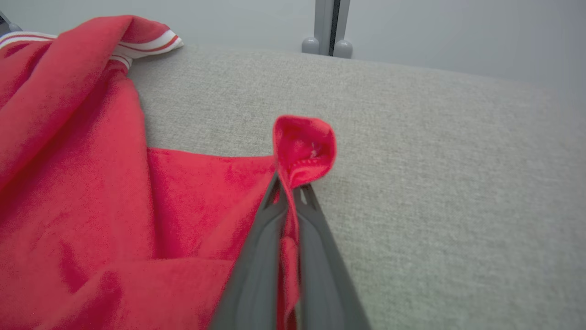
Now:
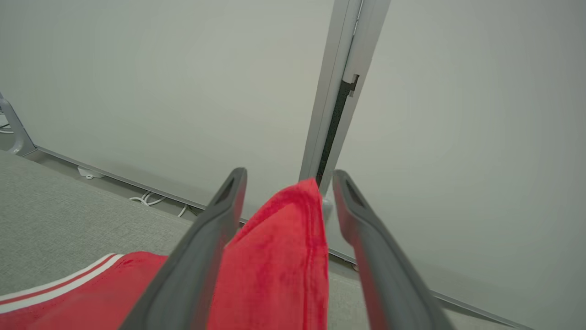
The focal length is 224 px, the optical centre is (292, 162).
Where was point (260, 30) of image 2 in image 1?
out of view
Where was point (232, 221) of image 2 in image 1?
on the gripper
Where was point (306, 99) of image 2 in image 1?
out of view
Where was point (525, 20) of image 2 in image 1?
out of view
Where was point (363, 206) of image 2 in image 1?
on the gripper
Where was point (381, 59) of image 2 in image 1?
out of view
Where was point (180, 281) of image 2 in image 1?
on the gripper
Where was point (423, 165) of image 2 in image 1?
out of view
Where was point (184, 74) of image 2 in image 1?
out of view
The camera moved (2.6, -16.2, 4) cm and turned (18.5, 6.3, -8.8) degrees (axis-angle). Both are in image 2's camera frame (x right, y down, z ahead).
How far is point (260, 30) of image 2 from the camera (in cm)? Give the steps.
In image 1: out of view, so can't triangulate
Depth by eye ≈ 33.6 cm
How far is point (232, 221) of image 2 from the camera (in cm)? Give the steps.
In image 1: it moves with the camera, so can't triangulate
Depth by eye ≈ 8.4 cm
